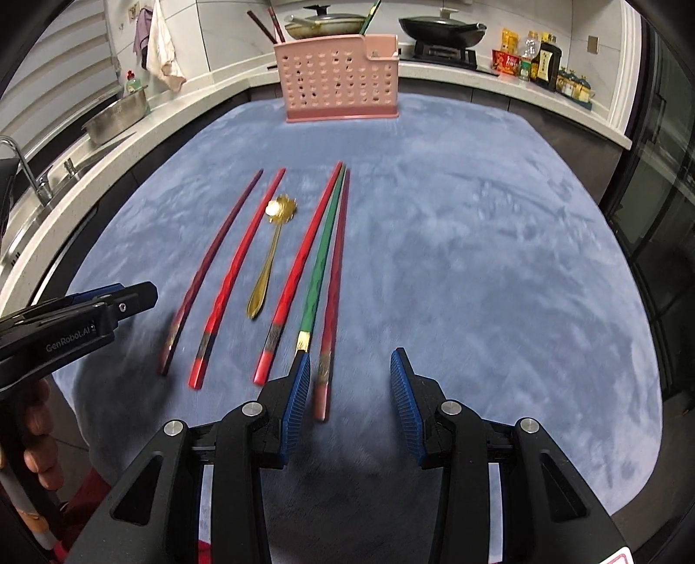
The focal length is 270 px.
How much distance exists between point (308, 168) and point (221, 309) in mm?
187

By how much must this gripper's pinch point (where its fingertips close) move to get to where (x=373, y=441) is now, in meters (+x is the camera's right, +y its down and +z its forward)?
(0.011, 0.042, -0.004)

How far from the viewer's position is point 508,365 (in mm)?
141

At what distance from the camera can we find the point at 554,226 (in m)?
0.208

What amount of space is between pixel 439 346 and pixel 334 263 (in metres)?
0.093

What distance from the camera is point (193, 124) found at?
0.474 metres

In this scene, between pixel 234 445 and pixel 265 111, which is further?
pixel 265 111

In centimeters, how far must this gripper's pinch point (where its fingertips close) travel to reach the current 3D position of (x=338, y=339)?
3.4

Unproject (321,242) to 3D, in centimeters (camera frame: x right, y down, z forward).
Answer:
(-2.2, -3.8, 20.6)

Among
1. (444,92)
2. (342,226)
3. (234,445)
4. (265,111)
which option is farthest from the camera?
(444,92)

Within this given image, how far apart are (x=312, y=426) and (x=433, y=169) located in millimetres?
269

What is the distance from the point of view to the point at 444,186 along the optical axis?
0.800 ft

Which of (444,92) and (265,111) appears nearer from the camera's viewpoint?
(265,111)

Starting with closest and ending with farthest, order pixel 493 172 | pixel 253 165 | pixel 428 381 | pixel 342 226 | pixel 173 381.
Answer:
pixel 428 381 → pixel 173 381 → pixel 342 226 → pixel 493 172 → pixel 253 165

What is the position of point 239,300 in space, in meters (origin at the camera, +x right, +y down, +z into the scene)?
(-0.079, 0.007, 0.183)

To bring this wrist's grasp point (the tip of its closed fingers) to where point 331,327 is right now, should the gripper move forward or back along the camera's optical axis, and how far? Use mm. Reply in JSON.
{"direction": "forward", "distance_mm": 34}

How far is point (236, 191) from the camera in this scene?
0.265m

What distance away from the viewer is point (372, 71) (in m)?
0.299

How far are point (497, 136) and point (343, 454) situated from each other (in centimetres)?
45.9

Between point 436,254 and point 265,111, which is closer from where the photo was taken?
point 436,254

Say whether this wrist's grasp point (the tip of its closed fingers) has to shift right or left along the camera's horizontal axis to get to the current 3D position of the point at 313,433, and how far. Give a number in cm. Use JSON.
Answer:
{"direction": "left", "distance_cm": 2.0}

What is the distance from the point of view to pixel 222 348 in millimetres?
162

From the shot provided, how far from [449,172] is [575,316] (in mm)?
196

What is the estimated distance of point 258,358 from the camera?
0.515ft

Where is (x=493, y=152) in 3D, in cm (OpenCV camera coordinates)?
(19.6, -18.9, 29.3)

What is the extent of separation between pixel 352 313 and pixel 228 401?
0.316 feet

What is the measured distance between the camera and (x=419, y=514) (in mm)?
99
